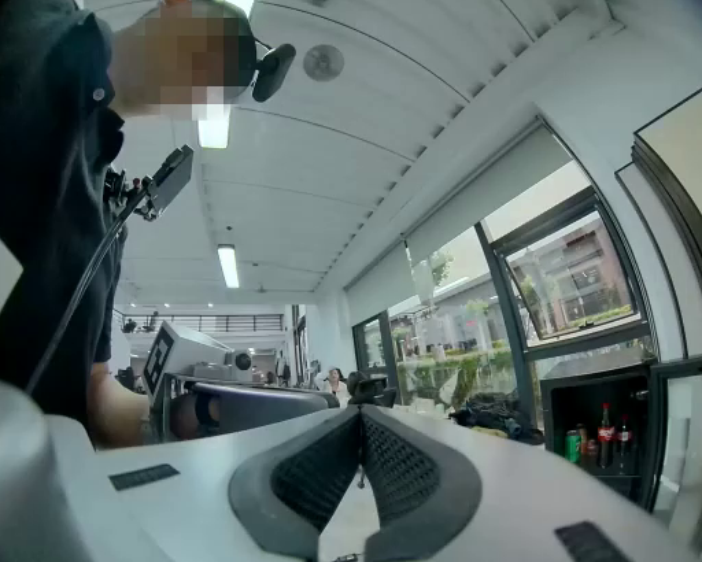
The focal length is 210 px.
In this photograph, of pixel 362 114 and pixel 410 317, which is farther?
pixel 410 317

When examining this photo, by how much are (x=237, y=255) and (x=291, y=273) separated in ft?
3.09

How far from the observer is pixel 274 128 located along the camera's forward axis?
4.450ft

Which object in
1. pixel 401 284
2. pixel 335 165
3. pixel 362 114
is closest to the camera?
pixel 362 114

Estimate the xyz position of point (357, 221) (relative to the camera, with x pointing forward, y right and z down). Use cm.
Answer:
(251.4, 7.3, -73.3)

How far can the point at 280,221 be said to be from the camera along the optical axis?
231.3 centimetres

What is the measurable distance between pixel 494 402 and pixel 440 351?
72.1cm

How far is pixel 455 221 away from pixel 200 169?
223.7 centimetres

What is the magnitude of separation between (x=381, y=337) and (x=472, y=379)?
4.304 ft

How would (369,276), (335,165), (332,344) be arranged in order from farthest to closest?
(332,344) → (369,276) → (335,165)

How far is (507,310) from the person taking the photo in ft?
4.08

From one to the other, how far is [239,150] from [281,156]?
1.149 feet

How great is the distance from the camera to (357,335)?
3290 mm

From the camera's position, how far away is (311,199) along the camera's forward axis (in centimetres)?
209.9

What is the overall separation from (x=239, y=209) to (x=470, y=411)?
9.259ft

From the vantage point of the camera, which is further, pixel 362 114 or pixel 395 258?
pixel 395 258

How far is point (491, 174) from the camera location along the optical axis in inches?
54.05

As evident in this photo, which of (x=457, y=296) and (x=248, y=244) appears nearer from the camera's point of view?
(x=457, y=296)

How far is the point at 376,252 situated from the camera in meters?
2.63

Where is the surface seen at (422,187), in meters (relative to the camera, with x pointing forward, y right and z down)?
(1.713, 0.625, -0.839)

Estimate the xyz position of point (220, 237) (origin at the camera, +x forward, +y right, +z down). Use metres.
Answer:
(2.345, -1.618, -0.561)

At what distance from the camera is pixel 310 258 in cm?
314.0

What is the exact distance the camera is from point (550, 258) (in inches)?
43.10
